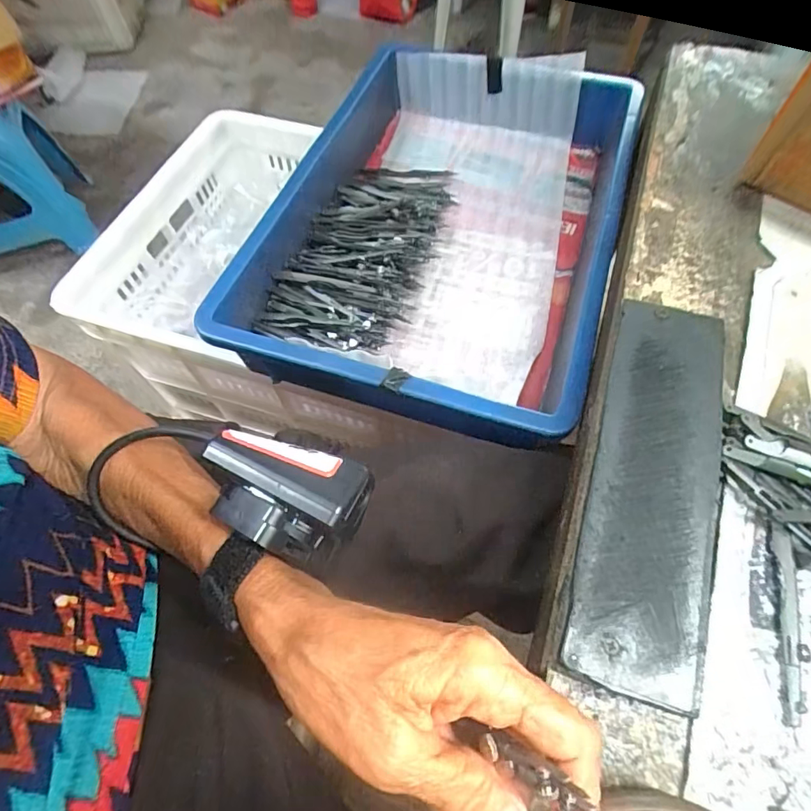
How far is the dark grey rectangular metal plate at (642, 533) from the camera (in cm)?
24.9
